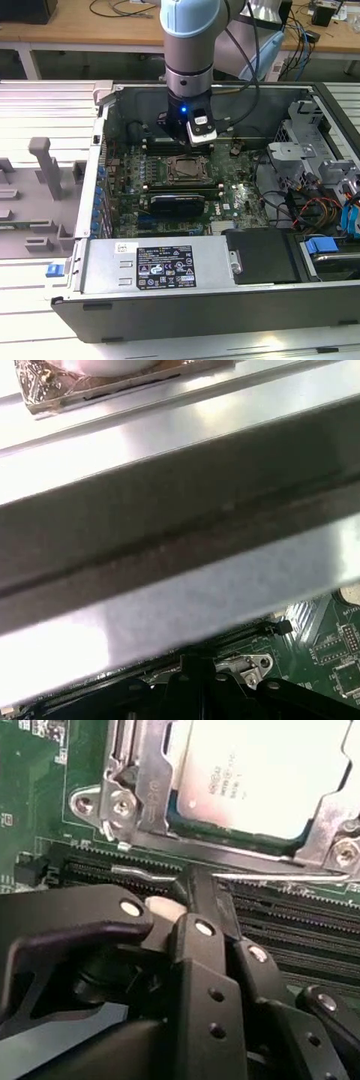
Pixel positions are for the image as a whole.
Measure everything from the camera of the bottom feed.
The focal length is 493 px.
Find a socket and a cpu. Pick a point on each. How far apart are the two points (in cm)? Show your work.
Socket: pixel (131, 764), depth ≈ 14.1 cm
Cpu: pixel (267, 744), depth ≈ 13.2 cm
Difference in the image plane ≈ 3.7 cm
Depth difference = 14.1 - 13.2 = 0.9 cm
Distance = √(difference in the image plane² + depth difference²) = √(3.7² + 0.9²) = 3.8 cm
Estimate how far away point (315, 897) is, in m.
0.17
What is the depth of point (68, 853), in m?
0.16
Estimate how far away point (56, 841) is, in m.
0.17
